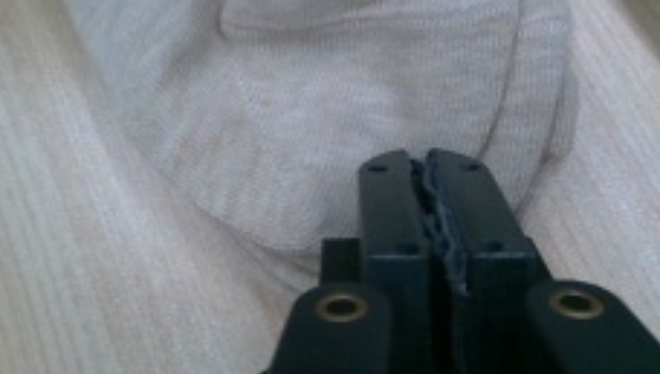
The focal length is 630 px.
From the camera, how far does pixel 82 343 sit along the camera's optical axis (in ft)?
0.39

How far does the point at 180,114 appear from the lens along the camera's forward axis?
9.7cm

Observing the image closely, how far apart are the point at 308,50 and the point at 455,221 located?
0.122 feet

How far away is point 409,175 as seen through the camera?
84 mm

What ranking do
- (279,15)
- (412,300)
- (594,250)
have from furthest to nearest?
(594,250) → (279,15) → (412,300)

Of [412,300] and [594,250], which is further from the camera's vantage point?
[594,250]

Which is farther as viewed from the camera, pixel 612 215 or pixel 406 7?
pixel 612 215

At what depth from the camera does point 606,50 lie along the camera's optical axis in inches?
4.94

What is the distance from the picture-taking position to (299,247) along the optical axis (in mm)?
95

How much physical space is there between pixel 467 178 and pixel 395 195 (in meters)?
0.01

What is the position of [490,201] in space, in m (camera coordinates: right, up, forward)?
(0.019, -0.002, 0.075)

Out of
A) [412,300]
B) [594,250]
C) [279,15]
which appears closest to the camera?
[412,300]

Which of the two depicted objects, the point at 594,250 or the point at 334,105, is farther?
the point at 594,250

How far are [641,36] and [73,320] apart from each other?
0.411 feet

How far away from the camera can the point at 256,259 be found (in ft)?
0.39

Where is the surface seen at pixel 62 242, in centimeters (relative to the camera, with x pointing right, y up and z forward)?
(-5.1, -1.0, 12.4)

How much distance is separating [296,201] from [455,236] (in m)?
0.03

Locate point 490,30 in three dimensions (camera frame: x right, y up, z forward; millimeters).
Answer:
(23, 22, 87)

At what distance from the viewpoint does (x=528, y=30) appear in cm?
8.8

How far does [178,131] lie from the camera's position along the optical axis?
0.319 ft

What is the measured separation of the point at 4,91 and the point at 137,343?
0.06 metres

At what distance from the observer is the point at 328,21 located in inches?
3.62
